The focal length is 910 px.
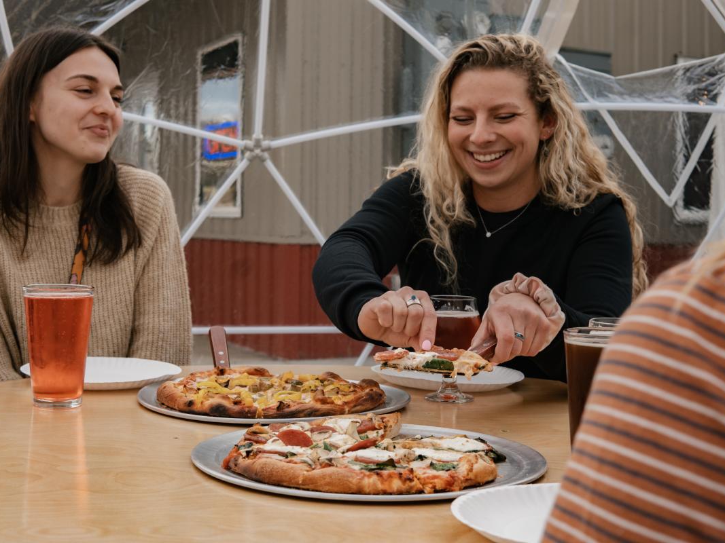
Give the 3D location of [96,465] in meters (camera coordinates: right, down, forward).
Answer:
(-0.47, 0.34, 1.61)

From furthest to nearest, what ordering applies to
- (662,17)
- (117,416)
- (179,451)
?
1. (662,17)
2. (117,416)
3. (179,451)

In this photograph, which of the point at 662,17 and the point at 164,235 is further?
the point at 662,17

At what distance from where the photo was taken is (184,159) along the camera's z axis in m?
6.84

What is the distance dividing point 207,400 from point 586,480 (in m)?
1.44

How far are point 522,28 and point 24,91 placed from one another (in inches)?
149

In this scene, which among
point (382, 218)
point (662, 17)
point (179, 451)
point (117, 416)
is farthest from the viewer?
point (662, 17)

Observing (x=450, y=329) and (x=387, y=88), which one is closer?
(x=450, y=329)

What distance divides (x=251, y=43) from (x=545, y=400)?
5.03m

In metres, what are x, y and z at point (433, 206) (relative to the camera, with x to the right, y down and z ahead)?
(0.26, -0.24, 3.35)

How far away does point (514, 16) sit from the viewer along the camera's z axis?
6.51 m

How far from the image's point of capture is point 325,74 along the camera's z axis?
7683 millimetres

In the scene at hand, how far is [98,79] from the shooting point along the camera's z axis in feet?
12.1

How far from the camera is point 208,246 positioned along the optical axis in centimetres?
759

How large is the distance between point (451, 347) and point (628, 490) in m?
1.63

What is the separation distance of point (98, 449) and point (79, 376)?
461 mm

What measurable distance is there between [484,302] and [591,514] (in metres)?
2.65

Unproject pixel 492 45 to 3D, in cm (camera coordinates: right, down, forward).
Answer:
(47, -82, 329)

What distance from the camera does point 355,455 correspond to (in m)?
1.50

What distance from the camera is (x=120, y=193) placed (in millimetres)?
3727

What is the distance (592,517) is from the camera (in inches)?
26.1

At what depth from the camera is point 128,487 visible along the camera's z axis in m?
1.47
